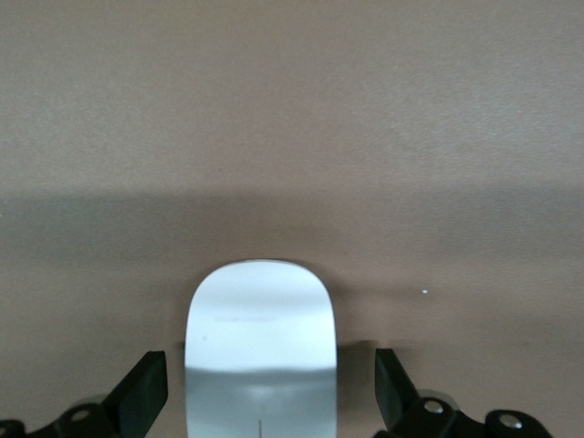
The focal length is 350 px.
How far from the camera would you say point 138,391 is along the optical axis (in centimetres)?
12.4

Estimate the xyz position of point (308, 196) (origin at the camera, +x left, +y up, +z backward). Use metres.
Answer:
(-0.006, 0.011, -0.144)

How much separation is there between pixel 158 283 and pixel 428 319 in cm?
11.6

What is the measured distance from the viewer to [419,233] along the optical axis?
14.6cm

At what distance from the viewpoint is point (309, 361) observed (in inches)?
5.24

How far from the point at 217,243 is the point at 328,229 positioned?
46 mm

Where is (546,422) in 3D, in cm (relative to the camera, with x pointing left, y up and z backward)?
(-11.1, -8.9, -15.6)

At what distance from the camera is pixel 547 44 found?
0.448ft

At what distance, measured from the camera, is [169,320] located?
0.151m

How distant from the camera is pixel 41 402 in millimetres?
156

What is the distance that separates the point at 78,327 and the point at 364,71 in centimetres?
16.0

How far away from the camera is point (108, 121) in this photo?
141 millimetres

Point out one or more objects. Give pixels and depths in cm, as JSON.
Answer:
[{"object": "mouse", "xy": [262, 356], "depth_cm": 13.3}]

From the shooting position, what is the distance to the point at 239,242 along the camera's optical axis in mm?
147

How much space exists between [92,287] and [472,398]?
172 mm
